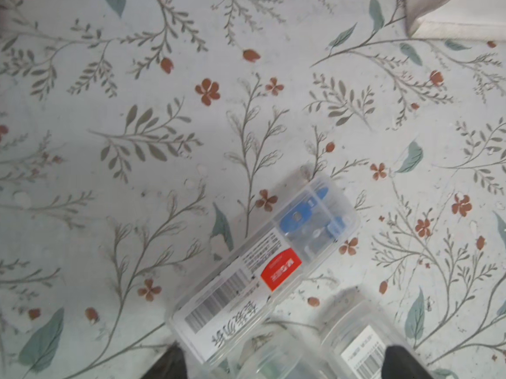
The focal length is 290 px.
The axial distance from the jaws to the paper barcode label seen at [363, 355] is 2 inches.
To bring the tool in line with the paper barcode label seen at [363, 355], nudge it right.
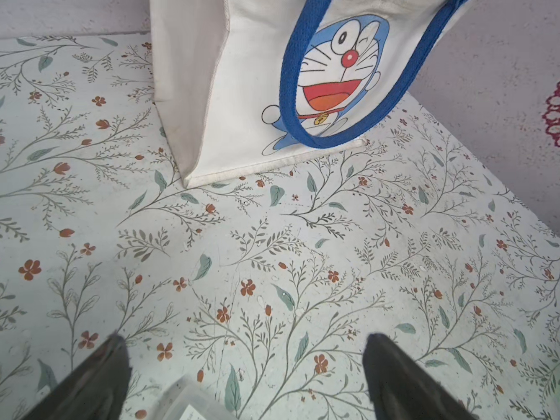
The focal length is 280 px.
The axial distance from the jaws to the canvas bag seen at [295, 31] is 7 inches.
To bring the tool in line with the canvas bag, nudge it right.
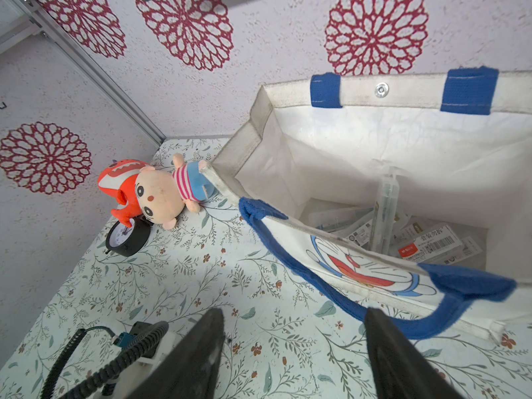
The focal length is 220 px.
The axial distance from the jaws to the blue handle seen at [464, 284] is 1 inch.
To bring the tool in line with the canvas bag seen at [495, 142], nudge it right.
